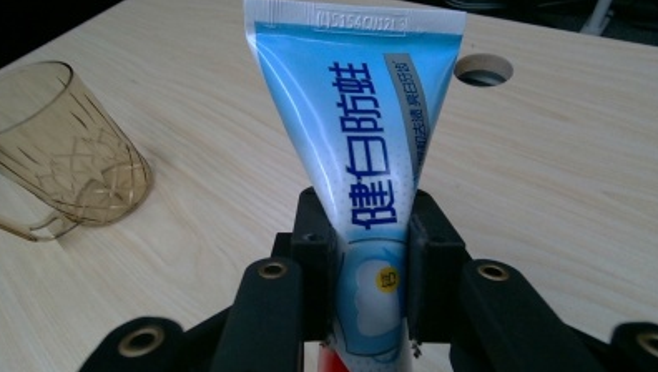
Q: How far back from the lens is the point at [371, 336]? Use a full sentence.
A: The point at [371, 336] is at a depth of 8.3 cm.
Q: How far back from the lens is the toothpaste tube at pixel [361, 137]? Use a full sentence.
A: The toothpaste tube at pixel [361, 137] is at a depth of 8.7 cm.
Q: How far back from the lens is the point at [201, 253]? Use a full sentence.
A: The point at [201, 253] is at a depth of 25.0 cm.
